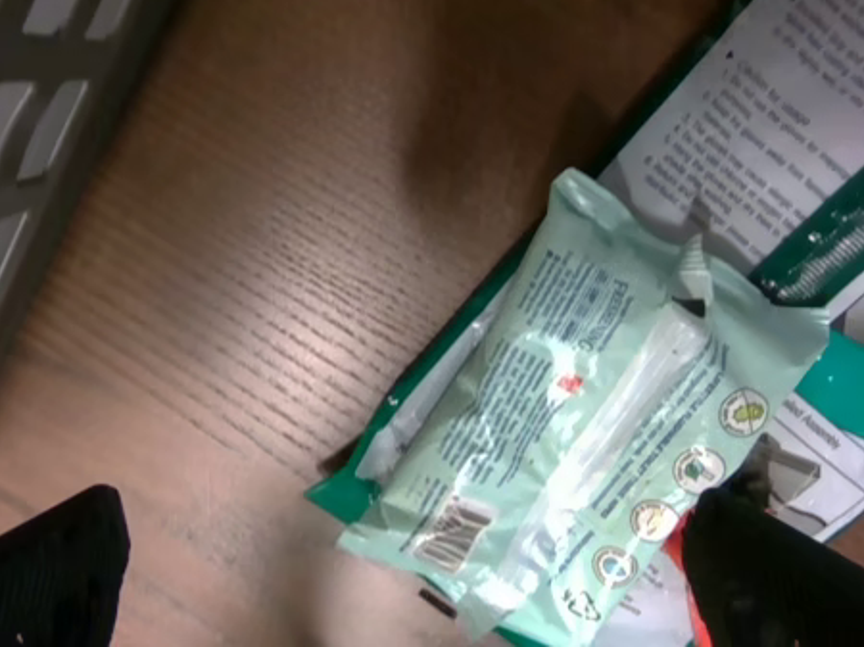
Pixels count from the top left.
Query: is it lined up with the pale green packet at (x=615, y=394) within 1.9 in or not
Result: no
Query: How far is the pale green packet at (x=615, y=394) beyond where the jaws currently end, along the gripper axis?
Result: ~0.065 m
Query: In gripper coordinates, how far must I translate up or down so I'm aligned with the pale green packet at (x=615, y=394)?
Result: 0.021 m down
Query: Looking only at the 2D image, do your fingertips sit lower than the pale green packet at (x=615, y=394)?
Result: yes
